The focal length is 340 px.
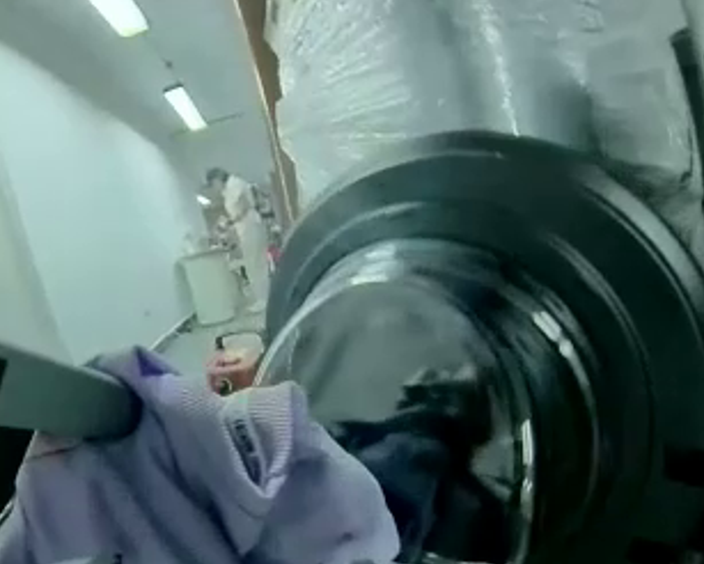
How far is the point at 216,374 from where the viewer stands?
68.4cm

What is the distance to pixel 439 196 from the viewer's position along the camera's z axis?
268 millimetres

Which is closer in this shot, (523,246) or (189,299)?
(523,246)

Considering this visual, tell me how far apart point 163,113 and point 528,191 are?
14.385ft

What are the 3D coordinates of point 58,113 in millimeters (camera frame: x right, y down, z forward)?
(-1631, -1194, 1662)

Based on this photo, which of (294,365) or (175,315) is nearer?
(294,365)

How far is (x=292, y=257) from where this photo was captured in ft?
1.207

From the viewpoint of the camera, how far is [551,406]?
19.0 centimetres

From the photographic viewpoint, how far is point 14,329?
3.113ft

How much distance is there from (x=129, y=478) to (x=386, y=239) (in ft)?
0.813

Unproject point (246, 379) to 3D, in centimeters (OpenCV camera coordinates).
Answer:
(-21.7, 20.0, 68.8)

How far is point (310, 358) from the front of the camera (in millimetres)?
284

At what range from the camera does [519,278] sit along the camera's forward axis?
0.766ft

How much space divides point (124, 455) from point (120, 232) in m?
2.645

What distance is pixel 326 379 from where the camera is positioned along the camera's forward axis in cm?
27.1

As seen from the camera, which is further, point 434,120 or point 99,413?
point 434,120

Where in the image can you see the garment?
(218, 551)

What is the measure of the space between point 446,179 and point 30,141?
6.831 ft
